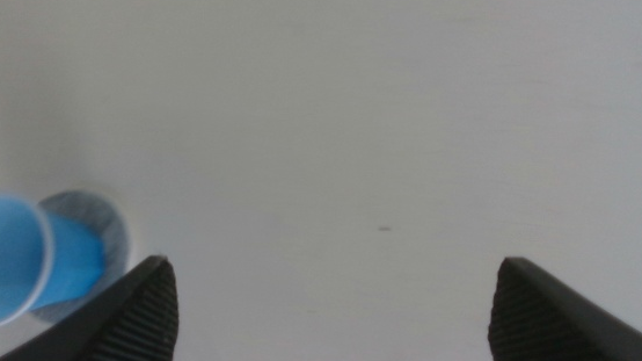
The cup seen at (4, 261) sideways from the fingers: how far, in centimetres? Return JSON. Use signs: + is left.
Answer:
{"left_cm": 18.8}
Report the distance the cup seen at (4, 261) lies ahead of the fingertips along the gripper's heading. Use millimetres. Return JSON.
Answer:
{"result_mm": 172}
